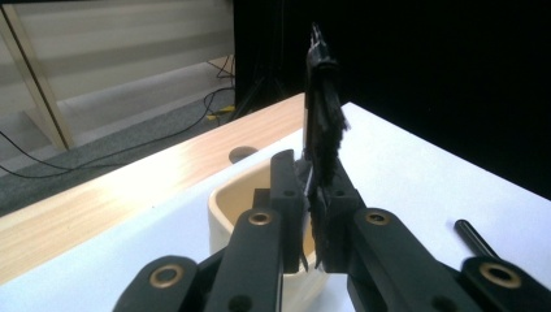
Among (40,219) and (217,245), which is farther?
(40,219)

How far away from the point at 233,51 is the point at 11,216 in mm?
1594

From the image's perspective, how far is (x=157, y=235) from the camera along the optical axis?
277mm

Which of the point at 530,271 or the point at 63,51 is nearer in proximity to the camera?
the point at 530,271

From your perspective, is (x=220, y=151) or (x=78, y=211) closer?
(x=78, y=211)

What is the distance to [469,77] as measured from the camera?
75.6 centimetres

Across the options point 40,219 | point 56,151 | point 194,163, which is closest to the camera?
point 40,219

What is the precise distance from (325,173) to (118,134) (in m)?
1.601

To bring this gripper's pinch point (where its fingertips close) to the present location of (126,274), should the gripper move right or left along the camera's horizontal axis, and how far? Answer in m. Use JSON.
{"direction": "left", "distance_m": 0.140}

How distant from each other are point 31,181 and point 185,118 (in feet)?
2.455

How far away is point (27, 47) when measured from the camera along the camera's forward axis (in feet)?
3.278

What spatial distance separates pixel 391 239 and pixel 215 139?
15.61 inches

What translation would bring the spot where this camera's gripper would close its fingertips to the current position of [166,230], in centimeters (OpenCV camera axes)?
(-11.9, 6.7, 16.9)

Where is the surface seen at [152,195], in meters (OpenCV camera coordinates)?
(-0.149, 0.048, 0.340)

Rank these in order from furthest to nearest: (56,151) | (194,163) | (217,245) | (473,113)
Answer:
(56,151), (473,113), (194,163), (217,245)

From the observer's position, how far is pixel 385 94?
0.962 meters

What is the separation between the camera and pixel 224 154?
416 mm

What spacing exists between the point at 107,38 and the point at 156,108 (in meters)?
0.481

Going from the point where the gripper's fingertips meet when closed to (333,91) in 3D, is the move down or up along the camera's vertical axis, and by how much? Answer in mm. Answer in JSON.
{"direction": "up", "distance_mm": 25}

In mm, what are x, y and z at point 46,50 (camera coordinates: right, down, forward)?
(-856, -396, 1042)

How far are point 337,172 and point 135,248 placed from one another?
0.801 feet

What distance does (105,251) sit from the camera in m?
0.257

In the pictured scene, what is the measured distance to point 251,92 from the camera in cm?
144.9

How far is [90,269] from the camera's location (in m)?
0.244

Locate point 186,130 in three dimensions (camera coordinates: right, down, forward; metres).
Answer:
(-0.491, -0.140, 1.547)

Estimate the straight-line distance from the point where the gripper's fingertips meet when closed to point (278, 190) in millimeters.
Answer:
32

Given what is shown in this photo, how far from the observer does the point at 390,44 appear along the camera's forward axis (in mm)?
893
